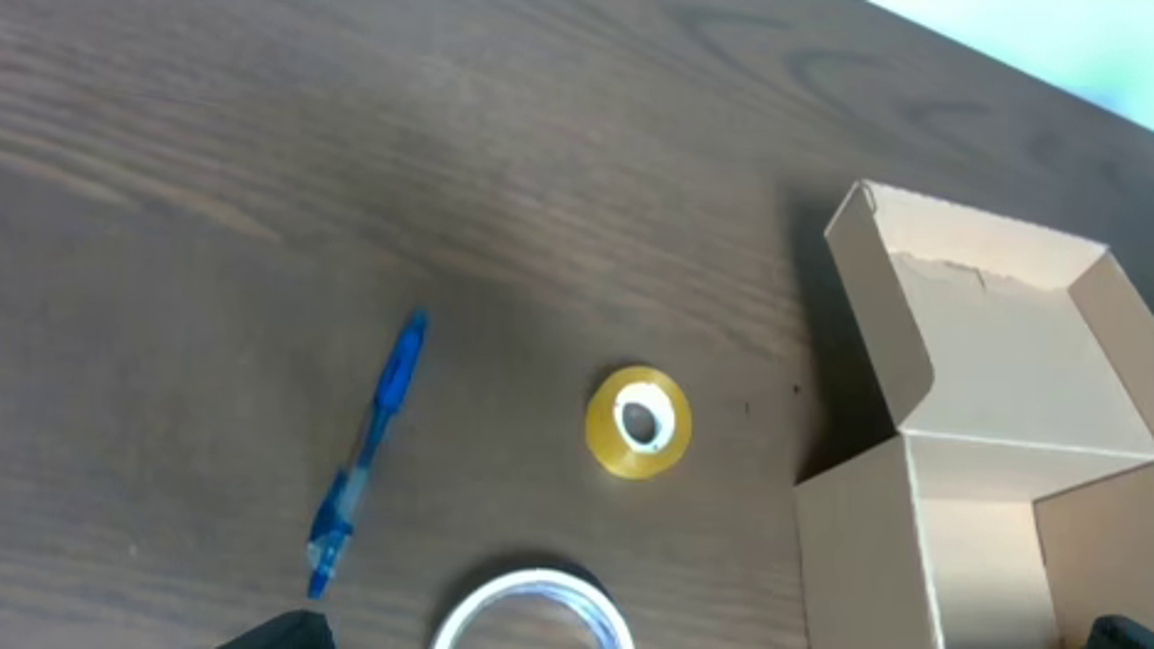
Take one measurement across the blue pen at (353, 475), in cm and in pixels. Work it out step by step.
Actual span ≈ 13.9 cm
Opposite edges: (307, 590), (420, 310)
Span in the image = √((420 − 307)² + (590 − 310)²) = 302 px
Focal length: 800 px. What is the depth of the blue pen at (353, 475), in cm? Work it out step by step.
Distance from the camera = focal length × actual span / span in the image = 800 × 13.9 / 302 = 36.8 cm
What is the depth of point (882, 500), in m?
0.385
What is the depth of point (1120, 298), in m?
0.492
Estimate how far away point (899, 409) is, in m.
0.379
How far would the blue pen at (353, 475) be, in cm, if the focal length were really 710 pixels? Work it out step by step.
Distance from the camera = focal length × actual span / span in the image = 710 × 13.9 / 302 = 32.7 cm
